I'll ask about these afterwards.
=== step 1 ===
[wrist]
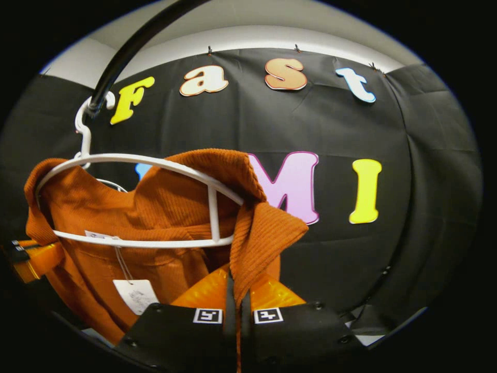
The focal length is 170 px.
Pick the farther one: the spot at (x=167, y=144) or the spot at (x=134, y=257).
the spot at (x=167, y=144)

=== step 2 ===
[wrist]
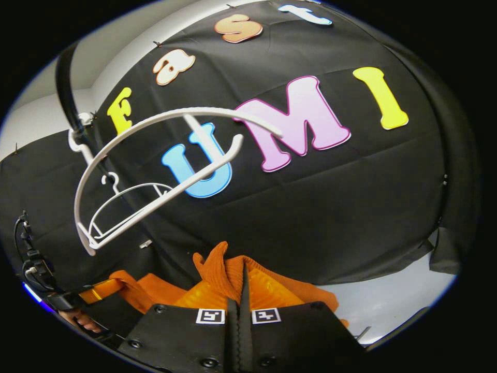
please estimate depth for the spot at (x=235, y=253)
79.8 cm

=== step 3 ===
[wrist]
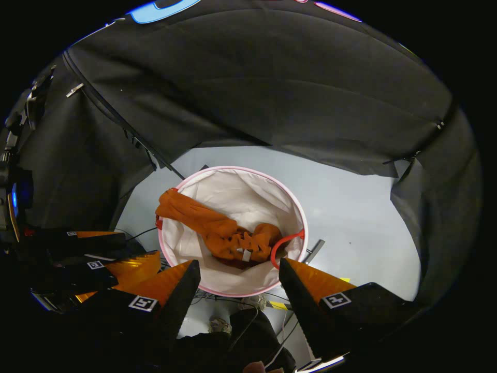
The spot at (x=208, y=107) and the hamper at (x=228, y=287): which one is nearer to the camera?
the hamper at (x=228, y=287)

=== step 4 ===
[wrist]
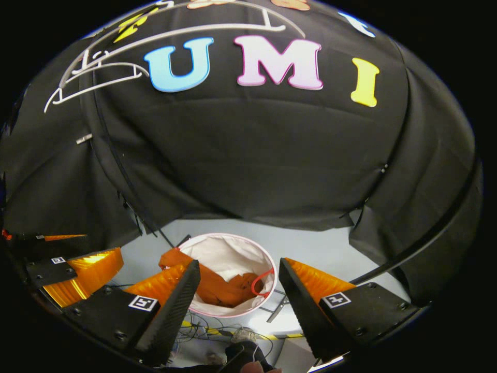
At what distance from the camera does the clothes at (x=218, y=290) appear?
52.4 cm

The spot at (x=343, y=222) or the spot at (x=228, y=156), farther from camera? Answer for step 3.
the spot at (x=228, y=156)

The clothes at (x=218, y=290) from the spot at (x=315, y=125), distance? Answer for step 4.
86.7 cm

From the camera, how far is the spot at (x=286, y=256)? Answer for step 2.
73.1 cm

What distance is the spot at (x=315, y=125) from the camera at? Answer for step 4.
63.0 cm

